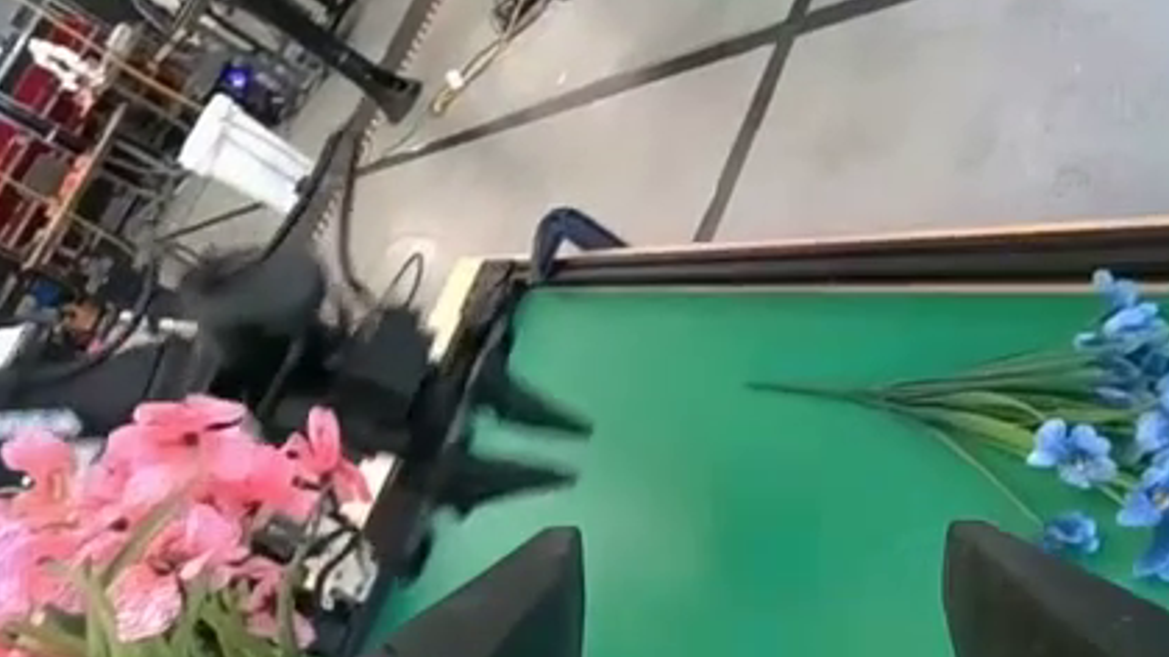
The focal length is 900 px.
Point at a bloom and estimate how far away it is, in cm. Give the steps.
Pixel: (1072, 449)
Endpoints: (1036, 433), (1113, 472)
Size in the image = √((1113 − 1036)² + (472 − 433)²) = 86 px
Actual size ≈ 3.4 cm
Distance from the camera = focal length × actual size ÷ size in the image = 900 × 3.4 ÷ 86 = 35.6 cm
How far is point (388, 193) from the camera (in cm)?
412.5
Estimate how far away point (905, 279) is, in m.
0.529
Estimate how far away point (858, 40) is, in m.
2.118
